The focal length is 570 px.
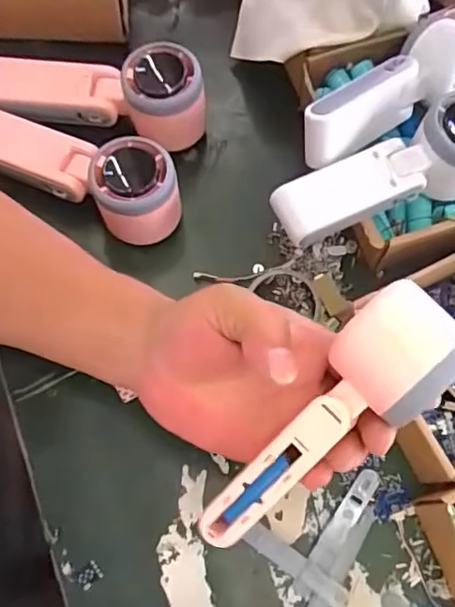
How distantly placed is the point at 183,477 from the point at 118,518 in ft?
0.164

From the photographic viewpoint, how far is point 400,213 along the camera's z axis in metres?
0.429

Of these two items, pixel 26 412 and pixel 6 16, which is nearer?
pixel 26 412

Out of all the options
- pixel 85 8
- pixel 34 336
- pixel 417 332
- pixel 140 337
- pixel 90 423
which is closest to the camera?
pixel 417 332

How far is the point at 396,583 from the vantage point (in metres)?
0.359

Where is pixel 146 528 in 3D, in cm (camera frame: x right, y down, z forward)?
(-5.4, 15.1, 36.8)

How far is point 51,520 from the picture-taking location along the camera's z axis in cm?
36.8

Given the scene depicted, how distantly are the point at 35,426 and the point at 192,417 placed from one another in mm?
138

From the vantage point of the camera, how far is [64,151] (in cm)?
43.7

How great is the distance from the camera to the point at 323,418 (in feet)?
0.904

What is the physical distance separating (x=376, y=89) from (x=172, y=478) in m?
0.303

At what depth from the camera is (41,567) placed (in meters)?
0.480

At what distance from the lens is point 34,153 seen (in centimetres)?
43.7

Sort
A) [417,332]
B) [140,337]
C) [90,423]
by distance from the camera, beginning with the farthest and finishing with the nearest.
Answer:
[90,423] → [140,337] → [417,332]

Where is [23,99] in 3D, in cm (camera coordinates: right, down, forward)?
(-15.1, -14.9, 46.1)

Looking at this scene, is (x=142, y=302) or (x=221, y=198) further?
(x=221, y=198)

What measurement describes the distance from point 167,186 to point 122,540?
0.241 meters

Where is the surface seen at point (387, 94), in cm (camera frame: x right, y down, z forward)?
(11.4, -14.6, 41.5)

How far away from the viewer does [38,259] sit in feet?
1.179

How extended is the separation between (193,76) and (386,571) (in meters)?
0.379

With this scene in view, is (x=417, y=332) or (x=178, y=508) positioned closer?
(x=417, y=332)

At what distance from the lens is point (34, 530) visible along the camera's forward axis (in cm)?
49.4

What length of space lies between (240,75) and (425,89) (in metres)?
0.158
